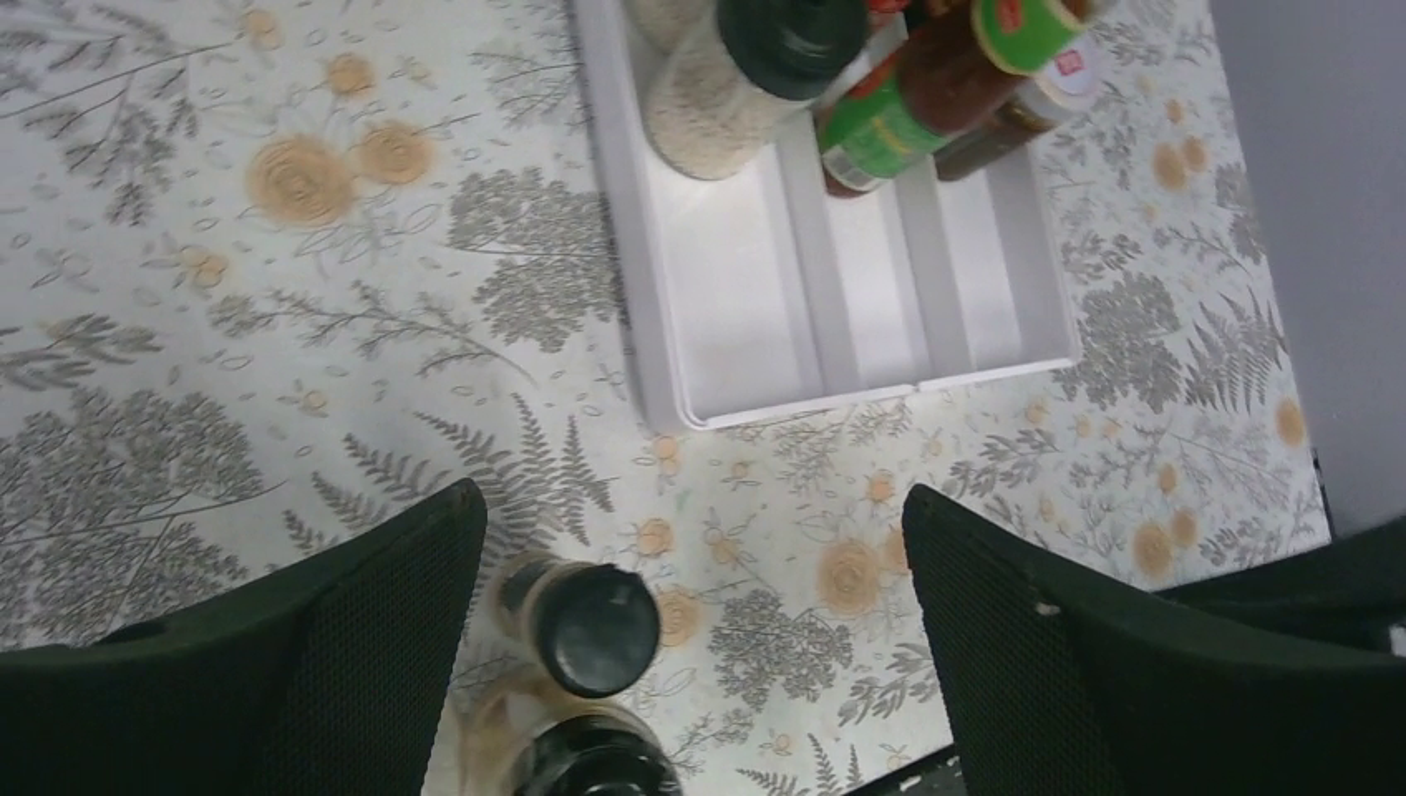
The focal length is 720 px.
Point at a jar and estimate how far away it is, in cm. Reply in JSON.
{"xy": [1056, 98], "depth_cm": 36.2}
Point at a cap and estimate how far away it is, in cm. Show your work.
Location: (793, 40)
Endpoints: (728, 50), (859, 50)
Span in the image = 859 - 728 = 131 px
Real span ≈ 5.4 cm
Depth = focal length * real span / span in the image = 720 * 5.4 / 131 = 29.7 cm
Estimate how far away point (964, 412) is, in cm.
44.2
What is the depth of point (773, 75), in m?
0.29
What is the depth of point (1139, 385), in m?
0.52
